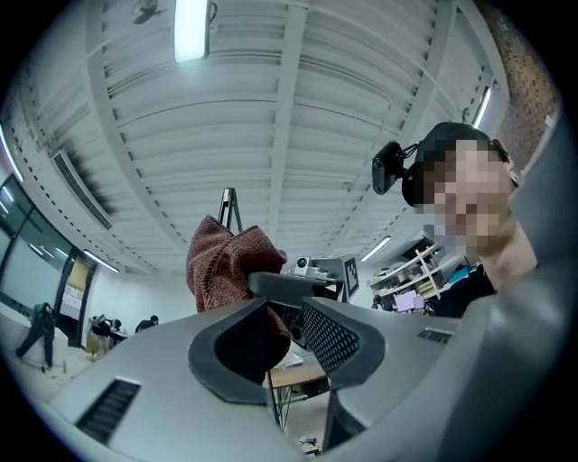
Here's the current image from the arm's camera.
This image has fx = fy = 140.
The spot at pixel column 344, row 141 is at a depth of 4.0 feet.
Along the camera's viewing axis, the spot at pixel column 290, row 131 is 3.6 feet out.
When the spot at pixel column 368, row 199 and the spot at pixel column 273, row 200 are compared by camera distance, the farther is the spot at pixel column 368, row 199.
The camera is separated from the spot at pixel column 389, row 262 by 14.2 feet.
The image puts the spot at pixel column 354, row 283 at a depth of 0.6 feet.
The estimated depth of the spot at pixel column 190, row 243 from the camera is 7.2 feet.
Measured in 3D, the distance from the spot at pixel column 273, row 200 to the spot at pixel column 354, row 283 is 5.0 feet.
